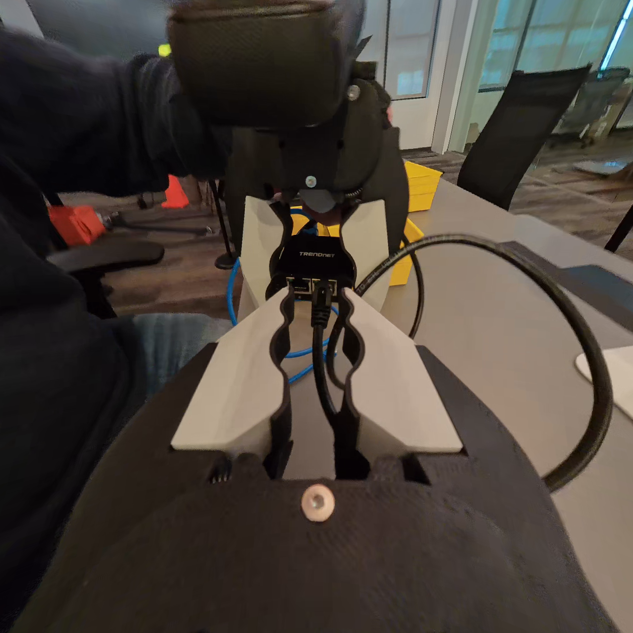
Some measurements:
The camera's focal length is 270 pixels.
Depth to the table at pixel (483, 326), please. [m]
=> 0.42 meters.
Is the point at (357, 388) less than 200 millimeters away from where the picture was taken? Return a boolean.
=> True
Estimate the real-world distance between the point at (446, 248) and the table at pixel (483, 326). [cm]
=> 27 centimeters.
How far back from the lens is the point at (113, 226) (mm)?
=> 2924 millimeters.
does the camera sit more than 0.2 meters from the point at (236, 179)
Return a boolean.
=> False
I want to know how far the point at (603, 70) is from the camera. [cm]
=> 386 centimeters.
